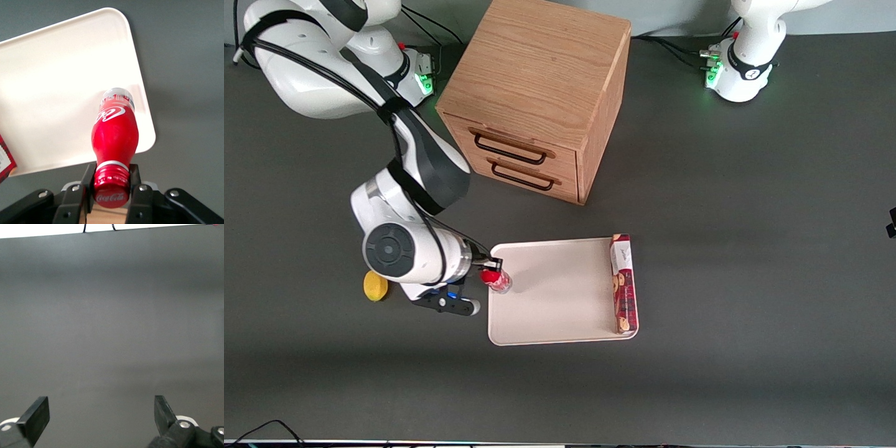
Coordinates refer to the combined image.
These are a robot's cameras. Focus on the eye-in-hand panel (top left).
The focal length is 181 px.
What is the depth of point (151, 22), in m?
0.296
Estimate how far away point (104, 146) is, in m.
0.147
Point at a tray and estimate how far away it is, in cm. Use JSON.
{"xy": [55, 93], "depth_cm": 34.3}
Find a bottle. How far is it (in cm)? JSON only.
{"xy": [113, 133], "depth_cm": 15.4}
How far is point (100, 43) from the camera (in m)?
0.309
